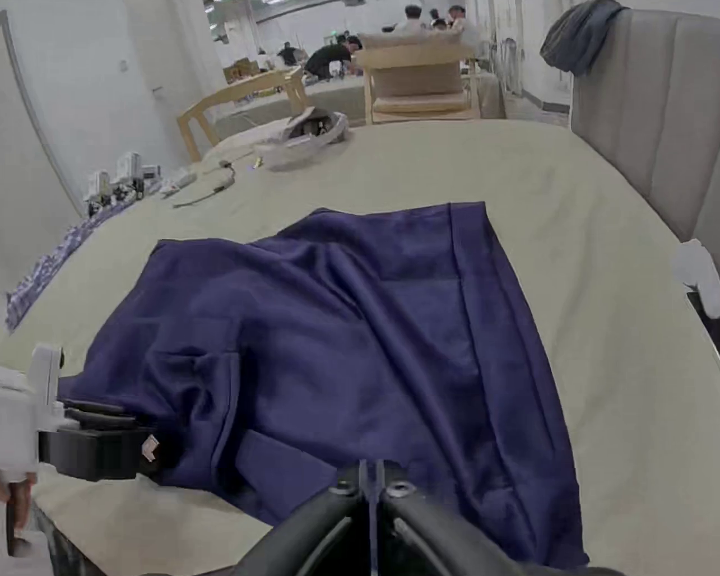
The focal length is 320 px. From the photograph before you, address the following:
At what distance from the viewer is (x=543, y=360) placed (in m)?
0.241

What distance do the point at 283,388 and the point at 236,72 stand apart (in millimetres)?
6700

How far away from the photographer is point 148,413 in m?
0.239

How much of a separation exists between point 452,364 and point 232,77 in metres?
6.674

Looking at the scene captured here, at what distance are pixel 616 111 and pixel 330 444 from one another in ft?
2.649

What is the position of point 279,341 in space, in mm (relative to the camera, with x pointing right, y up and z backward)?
(-80, -52, -304)

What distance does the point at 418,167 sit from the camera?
600 millimetres

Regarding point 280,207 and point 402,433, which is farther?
point 280,207

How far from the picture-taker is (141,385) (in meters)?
0.271

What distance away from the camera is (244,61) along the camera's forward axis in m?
4.949

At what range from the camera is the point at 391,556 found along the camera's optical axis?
0.067 m

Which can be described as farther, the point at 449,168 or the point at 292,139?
the point at 292,139

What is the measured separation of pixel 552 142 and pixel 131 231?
111.2 centimetres

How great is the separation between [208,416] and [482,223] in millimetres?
366

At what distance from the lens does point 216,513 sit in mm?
198

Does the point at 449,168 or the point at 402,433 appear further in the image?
the point at 449,168

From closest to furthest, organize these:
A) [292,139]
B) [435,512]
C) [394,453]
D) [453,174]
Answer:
1. [435,512]
2. [394,453]
3. [453,174]
4. [292,139]

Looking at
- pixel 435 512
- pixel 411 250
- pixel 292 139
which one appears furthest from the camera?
pixel 292 139

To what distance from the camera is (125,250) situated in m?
0.625

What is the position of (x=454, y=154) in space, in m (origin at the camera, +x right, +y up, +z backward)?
(0.198, 0.288, -0.630)

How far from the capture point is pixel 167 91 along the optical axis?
2.432m

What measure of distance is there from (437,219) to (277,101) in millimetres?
1961

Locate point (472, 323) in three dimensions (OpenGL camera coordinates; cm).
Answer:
(10.4, -3.1, -28.2)
